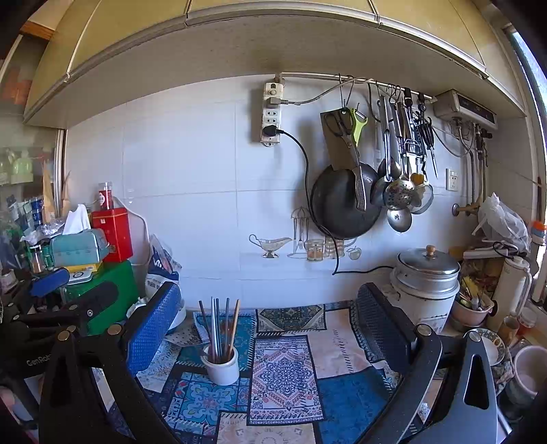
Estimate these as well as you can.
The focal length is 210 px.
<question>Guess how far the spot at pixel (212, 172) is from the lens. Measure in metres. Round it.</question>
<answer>0.62 metres, roughly.</answer>
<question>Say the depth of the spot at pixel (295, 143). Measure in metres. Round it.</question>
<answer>I'd say 0.59 metres.</answer>
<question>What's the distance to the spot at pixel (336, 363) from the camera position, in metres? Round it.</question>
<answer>Somewhere near 0.48 metres.</answer>
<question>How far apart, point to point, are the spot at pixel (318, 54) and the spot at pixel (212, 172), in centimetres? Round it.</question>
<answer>It comes to 46 centimetres.</answer>
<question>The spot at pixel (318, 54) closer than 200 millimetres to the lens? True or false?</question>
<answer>false</answer>
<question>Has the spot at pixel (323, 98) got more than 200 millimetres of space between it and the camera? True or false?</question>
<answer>true</answer>
